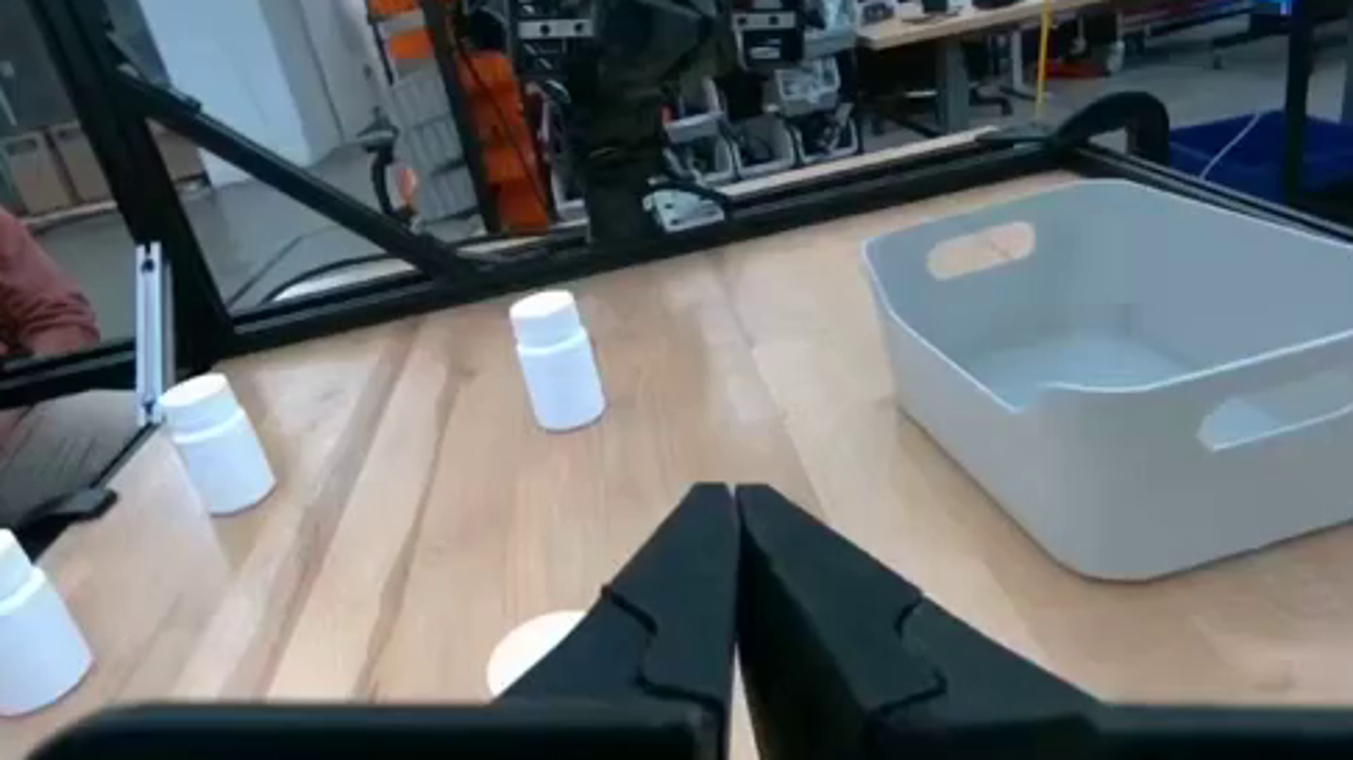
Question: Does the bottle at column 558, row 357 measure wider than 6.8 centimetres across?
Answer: no

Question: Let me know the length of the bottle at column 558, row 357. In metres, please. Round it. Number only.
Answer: 0.08

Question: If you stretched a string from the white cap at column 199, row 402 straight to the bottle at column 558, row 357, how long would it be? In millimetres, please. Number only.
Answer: 193

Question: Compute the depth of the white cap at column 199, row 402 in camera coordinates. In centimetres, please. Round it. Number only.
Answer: 48

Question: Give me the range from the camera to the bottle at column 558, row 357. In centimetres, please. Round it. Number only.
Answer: 49

